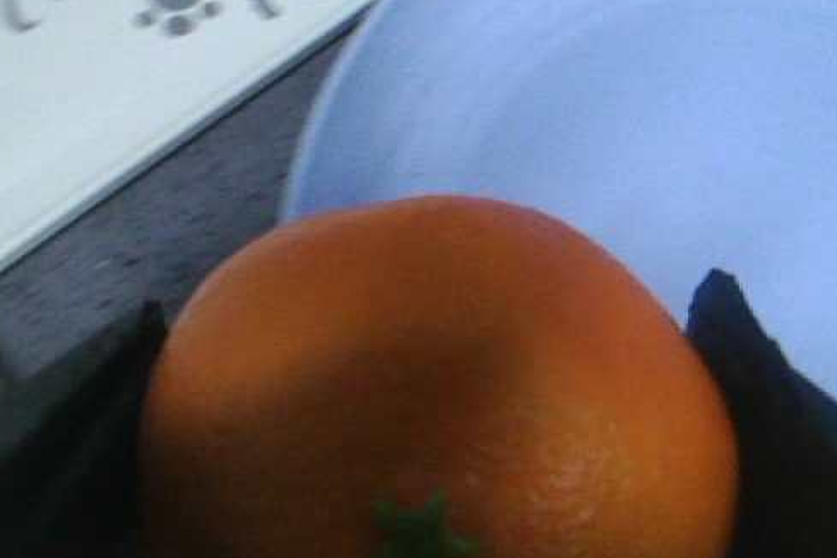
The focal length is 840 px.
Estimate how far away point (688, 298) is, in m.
0.20
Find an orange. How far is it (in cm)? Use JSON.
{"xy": [430, 423], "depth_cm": 7.8}
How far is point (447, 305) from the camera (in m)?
0.09
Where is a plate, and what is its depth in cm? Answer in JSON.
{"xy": [712, 43], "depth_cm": 22.1}
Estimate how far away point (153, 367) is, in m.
0.10
